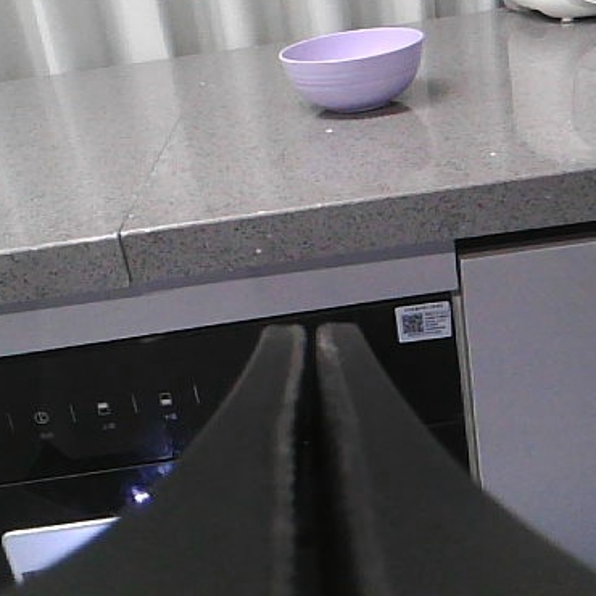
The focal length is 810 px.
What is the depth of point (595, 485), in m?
0.651
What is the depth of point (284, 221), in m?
0.546
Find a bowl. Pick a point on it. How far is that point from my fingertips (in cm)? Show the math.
Where the fingertips would meet: pixel (313, 389), depth ≈ 12.0 cm
Bowl: pixel (353, 71), depth ≈ 69.1 cm
Ahead = object depth - fingertip depth = 69.1 - 12.0 = 57.1 cm
Right of the fingertips ≈ 3.5 cm
Down from the fingertips ≈ -13.0 cm
Straight-line distance = sqrt(ahead^2 + right^2 + down^2) = sqrt(57.1^2 + 3.5^2 + (-13.0)^2) = 58.7 cm
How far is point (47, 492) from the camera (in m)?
0.644
